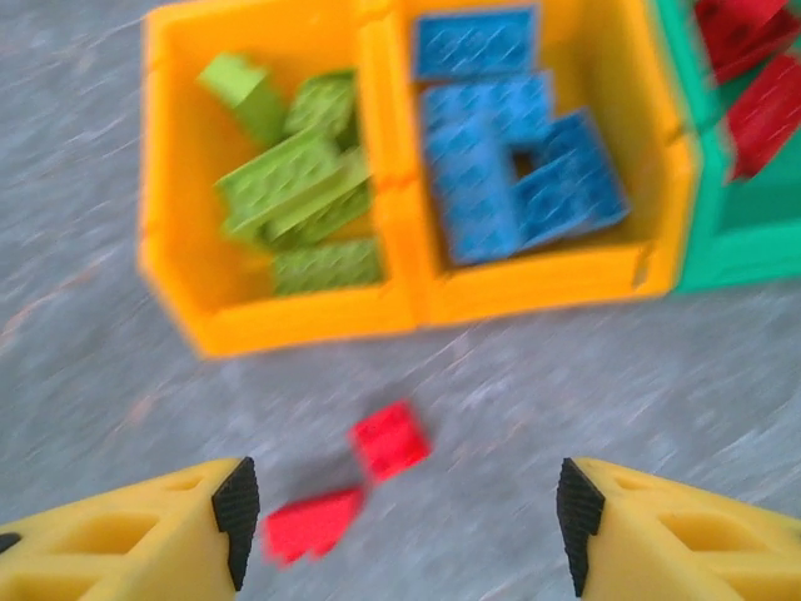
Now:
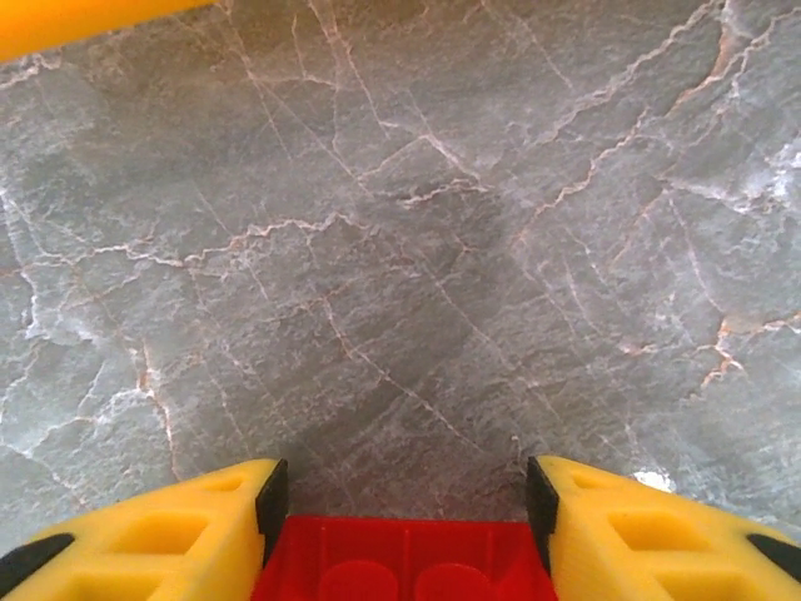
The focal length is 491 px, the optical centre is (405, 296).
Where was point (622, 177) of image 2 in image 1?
[426, 392]
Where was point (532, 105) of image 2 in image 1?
[398, 367]
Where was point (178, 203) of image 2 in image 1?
[286, 387]
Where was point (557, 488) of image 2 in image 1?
on the gripper
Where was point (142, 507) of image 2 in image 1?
on the gripper
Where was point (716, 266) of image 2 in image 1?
[456, 425]
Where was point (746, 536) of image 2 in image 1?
on the gripper
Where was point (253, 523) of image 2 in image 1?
on the gripper
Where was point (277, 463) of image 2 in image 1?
on the gripper
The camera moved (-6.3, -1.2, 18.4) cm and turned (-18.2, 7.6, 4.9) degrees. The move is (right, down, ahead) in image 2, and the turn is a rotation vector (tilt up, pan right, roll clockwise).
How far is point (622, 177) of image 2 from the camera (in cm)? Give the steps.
In image 1: (426, 392)
Lens distortion: small
With the camera's turn undone = (426, 392) rotated by (18.2, -7.6, -4.9) degrees = (362, 235)
Parallax in x = 362 − 622 = -260 px
Pixels from centre = 362 − 405 = -43 px
Depth = (focal length × move right − pixels from centre × move ahead) / parallax = (491 × (-6.3) − (-43) × 18.4) / (-260) = (-3093.3 − (-791.2)) / (-260) = -2302.1 / (-260) = 8.9 cm
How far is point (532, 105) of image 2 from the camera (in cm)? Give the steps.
In image 1: (398, 367)
Lens distortion: small
With the camera's turn undone = (398, 367) rotated by (18.2, -7.6, -4.9) degrees = (331, 213)
Parallax in x = 331 − 532 = -201 px
Pixels from centre = 331 − 405 = -74 px
Depth = (focal length × move right − pixels from centre × move ahead) / parallax = (491 × (-6.3) − (-74) × 18.4) / (-201) = (-3093.3 − (-1361.6)) / (-201) = -1731.7 / (-201) = 8.6 cm
